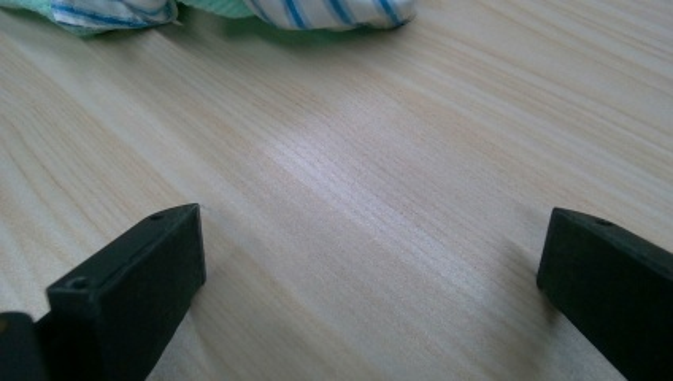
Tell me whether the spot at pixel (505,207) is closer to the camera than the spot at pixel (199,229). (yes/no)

no

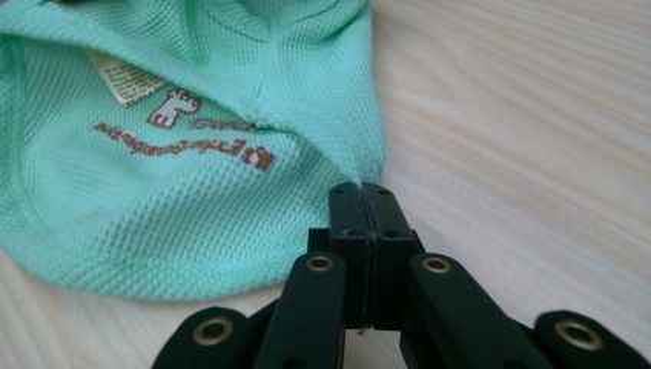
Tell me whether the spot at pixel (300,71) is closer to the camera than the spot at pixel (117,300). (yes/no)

no

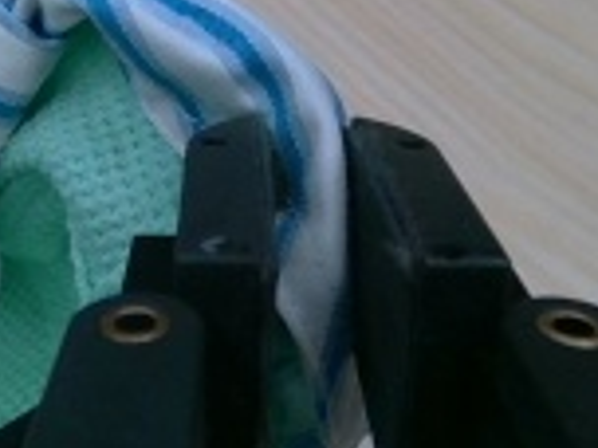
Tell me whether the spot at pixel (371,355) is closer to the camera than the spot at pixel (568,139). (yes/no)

yes

